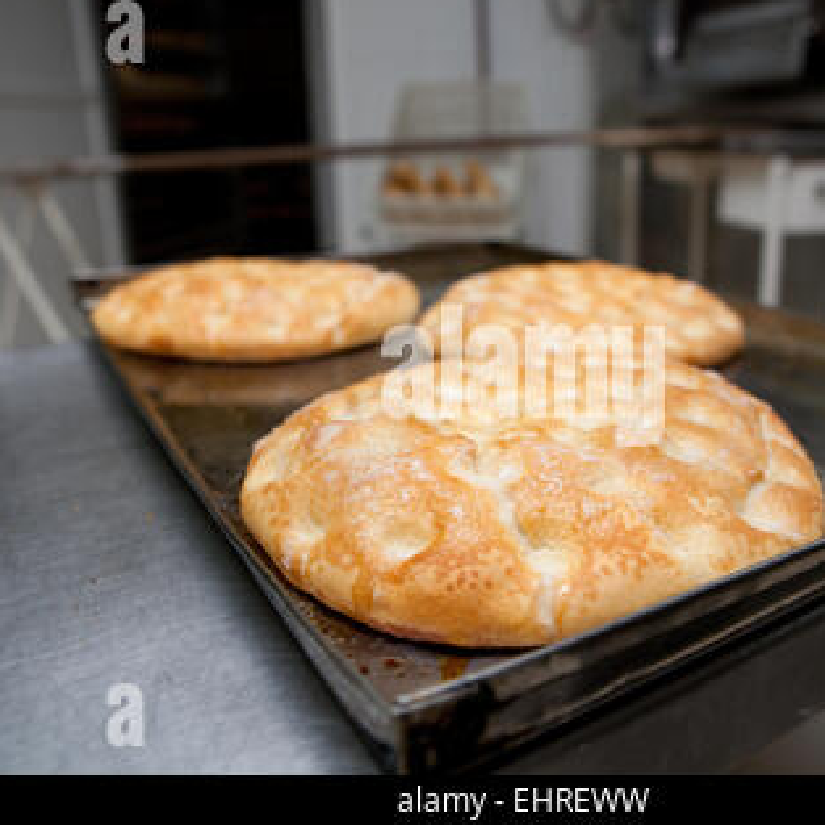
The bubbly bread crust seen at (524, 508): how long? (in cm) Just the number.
23.3
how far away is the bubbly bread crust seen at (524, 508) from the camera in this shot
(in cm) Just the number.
45.7
